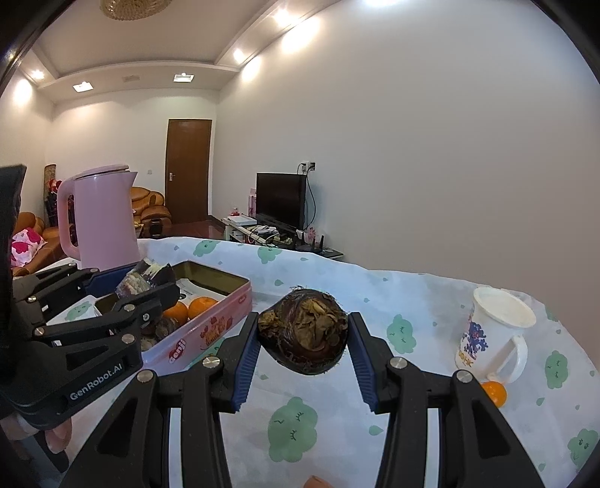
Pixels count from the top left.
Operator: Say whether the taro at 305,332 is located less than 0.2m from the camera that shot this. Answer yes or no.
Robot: Yes
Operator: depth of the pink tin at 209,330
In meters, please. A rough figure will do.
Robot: Around 0.25m.
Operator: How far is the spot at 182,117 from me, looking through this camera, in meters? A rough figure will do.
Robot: Estimated at 3.35m.
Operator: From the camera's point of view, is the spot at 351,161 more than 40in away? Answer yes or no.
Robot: Yes
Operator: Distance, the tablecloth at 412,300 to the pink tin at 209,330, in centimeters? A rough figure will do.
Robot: It's about 29cm.
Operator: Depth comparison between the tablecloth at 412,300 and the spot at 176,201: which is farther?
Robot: The spot at 176,201 lies farther out.
